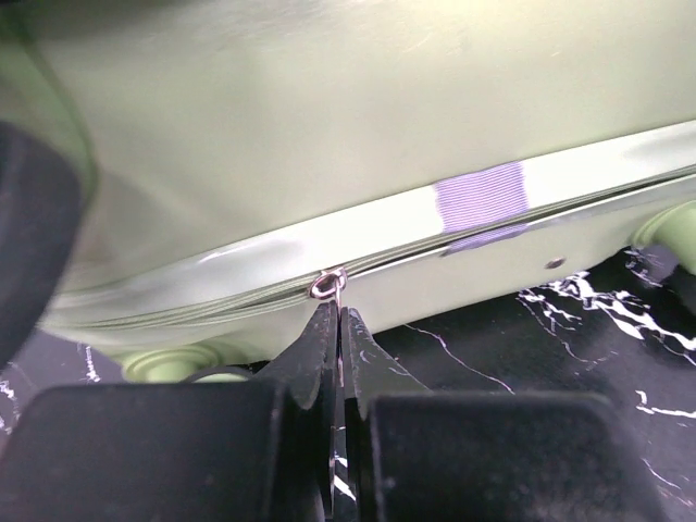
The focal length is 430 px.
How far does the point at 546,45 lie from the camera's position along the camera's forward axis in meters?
0.129

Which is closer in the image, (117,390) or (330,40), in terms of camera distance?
(117,390)

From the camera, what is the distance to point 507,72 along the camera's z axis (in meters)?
0.130

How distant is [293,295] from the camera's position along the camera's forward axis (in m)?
0.146

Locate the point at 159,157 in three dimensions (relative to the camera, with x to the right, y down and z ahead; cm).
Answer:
(-5.0, -2.8, 11.0)

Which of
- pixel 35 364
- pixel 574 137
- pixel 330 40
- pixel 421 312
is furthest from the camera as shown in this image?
pixel 35 364

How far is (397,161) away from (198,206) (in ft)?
0.208

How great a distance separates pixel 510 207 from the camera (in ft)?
0.525

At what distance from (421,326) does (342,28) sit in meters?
0.186

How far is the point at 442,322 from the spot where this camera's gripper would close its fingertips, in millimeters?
124

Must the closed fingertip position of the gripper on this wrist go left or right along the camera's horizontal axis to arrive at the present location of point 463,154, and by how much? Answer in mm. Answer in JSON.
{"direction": "right", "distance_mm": 41}

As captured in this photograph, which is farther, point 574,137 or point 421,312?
point 421,312

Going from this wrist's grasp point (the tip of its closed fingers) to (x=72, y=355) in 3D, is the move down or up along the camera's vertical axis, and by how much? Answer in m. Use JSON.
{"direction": "down", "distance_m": 0.038}

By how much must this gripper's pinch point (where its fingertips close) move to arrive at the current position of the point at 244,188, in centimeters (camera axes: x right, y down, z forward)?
(-2.9, -4.2, -2.5)

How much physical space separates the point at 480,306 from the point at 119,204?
210 millimetres

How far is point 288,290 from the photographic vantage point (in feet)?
0.463

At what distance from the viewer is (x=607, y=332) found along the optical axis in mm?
245

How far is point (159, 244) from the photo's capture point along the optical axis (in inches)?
4.95

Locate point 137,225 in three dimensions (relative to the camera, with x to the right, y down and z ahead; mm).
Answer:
(-60, -11, 119)

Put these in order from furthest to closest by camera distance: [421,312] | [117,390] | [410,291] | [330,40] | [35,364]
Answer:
1. [35,364]
2. [421,312]
3. [410,291]
4. [330,40]
5. [117,390]

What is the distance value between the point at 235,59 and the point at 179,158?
30 mm

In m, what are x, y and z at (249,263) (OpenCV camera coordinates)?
(-0.032, 0.000, 0.134)

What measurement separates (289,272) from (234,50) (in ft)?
0.217

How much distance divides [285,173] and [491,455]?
0.346 ft

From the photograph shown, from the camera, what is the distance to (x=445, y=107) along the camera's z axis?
131mm

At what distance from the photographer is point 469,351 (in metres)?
0.246

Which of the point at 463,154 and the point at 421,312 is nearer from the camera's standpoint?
the point at 463,154
